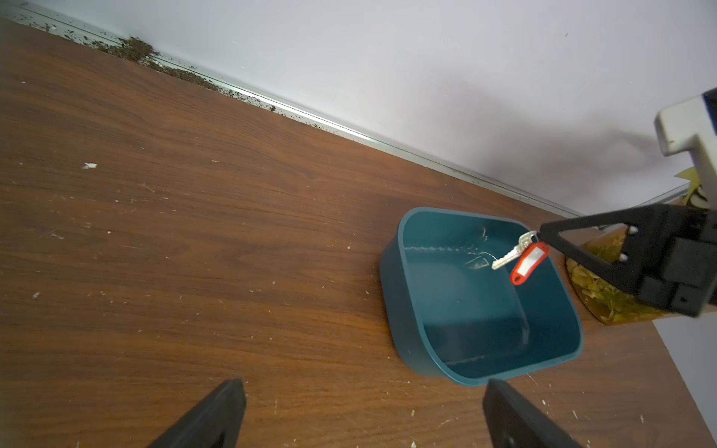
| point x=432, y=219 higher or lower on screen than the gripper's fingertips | higher |
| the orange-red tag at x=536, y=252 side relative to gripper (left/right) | right |
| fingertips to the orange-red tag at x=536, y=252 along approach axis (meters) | 0.155 |
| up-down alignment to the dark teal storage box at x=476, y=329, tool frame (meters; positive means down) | 0.144 |
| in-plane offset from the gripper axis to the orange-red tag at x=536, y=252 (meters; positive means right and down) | [0.175, 0.033] |
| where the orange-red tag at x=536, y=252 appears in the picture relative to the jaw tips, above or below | above |
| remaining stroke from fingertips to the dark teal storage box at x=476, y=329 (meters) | 0.171 |
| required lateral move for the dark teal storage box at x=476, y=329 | right |
